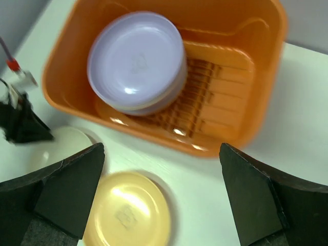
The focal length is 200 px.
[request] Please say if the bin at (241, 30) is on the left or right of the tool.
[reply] right
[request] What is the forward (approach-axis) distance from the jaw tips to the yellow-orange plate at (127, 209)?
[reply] 4.9 centimeters
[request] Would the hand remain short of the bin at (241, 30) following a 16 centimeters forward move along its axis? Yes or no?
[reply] yes
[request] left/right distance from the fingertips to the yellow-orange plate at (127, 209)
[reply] left: 8.2 centimeters
